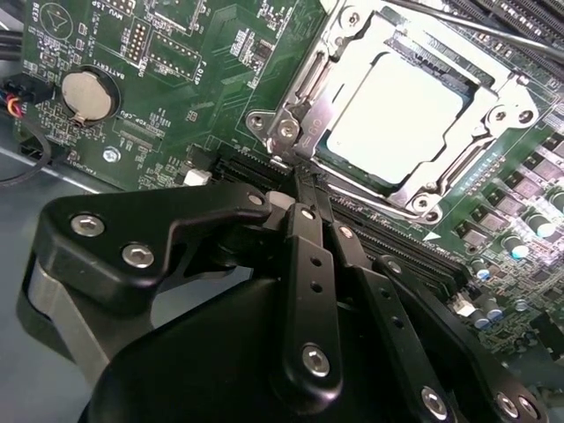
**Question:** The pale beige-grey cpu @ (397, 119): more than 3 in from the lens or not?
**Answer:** Yes

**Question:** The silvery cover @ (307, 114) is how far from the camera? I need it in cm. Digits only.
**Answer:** 13.8

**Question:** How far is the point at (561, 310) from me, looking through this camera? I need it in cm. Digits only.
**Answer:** 19.4

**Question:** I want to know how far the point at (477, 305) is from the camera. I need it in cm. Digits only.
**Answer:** 19.6

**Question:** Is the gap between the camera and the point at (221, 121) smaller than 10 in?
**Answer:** Yes

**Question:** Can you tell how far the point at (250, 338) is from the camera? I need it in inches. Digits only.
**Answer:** 2.7

